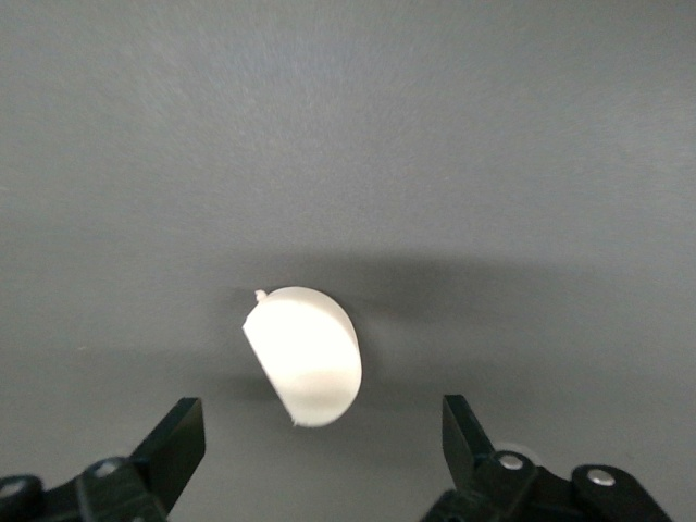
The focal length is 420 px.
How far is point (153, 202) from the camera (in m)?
0.203
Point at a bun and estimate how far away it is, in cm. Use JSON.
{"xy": [309, 355], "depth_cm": 19.2}
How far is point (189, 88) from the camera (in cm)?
19.3
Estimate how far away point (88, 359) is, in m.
0.217
